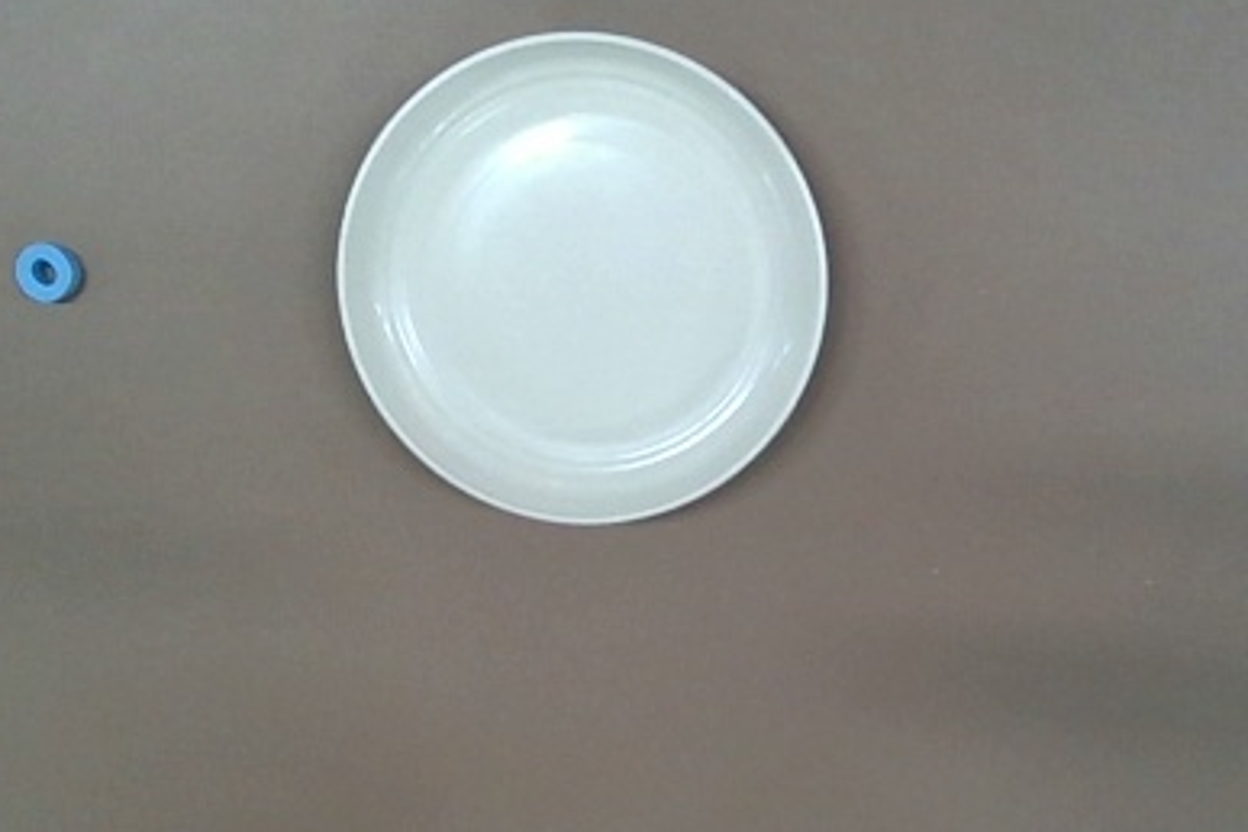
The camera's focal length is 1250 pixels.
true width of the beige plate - 20 cm.
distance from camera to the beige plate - 52 cm.
